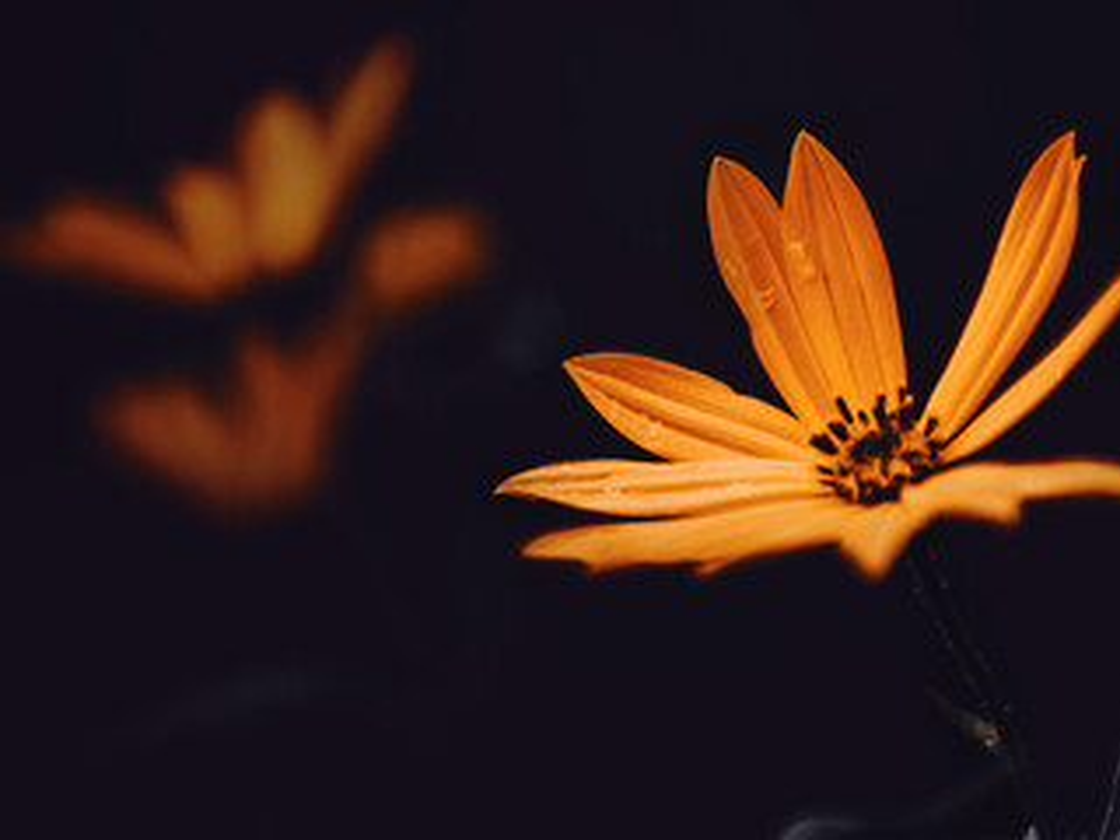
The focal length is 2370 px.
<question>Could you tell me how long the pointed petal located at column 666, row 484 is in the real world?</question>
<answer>About 0.032 m</answer>
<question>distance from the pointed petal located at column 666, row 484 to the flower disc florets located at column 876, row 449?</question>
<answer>About 0.025 m</answer>
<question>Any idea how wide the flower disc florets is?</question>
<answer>About 0.013 m</answer>
